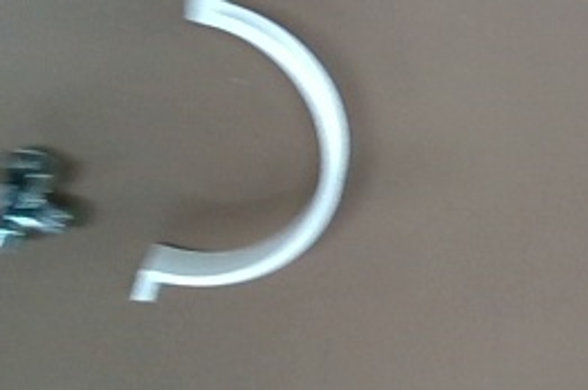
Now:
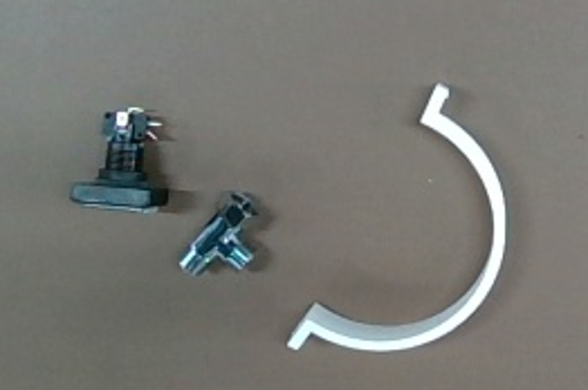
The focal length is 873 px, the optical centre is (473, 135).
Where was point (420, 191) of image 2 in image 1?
[231, 95]
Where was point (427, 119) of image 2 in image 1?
[199, 17]
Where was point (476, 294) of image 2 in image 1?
[330, 187]
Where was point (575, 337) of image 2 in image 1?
[456, 209]
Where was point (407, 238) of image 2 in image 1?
[234, 151]
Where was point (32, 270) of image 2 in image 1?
out of view
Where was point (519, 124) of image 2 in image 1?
out of view
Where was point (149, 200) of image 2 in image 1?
out of view
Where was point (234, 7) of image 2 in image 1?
out of view
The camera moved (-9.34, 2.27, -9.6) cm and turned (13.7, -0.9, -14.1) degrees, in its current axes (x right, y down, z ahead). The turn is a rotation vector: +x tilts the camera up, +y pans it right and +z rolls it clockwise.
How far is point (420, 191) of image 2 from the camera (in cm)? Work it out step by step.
Same point in image 1: (231, 95)
Lens distortion: small
With the camera's turn undone = (231, 95) rotated by (-13.7, 0.9, 14.1) degrees = (235, 246)
Shift in x = 235 − 420 = -185 px
Pixels from centre = 235 − 473 = -238 px
Depth = (focal length × move right − pixels from centre × move ahead) / shift = (873 × (-9.34) − (-238) × (-9.6)) / (-185) = (-8153.82 − 2284.8) / (-185) = -10438.62 / (-185) = 56.4 cm
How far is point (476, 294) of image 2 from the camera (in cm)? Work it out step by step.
Same point in image 1: (330, 187)
Lens distortion: small
With the camera's turn undone = (330, 187) rotated by (-13.7, 0.9, 14.1) degrees = (304, 364)
Shift in x = 304 − 476 = -172 px
Pixels from centre = 304 − 473 = -169 px
Depth = (focal length × move right − pixels from centre × move ahead) / shift = (873 × (-9.34) − (-169) × (-9.6)) / (-172) = (-8153.82 − 1622.4) / (-172) = -9776.22 / (-172) = 56.8 cm
